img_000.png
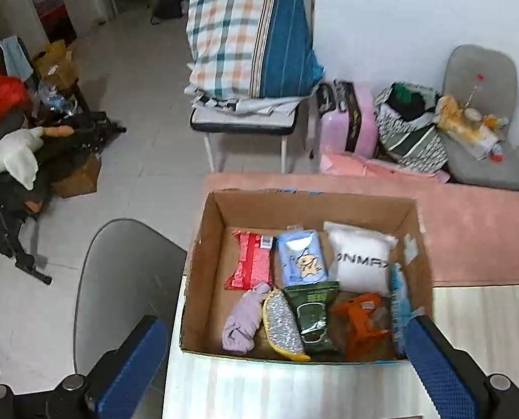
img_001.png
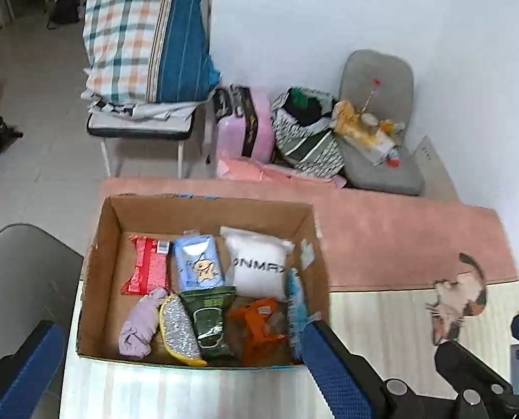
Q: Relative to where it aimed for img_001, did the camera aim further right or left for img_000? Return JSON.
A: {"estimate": "left"}
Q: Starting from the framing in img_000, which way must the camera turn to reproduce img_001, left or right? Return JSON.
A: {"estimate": "right"}
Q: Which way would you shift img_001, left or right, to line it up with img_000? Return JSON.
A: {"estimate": "right"}
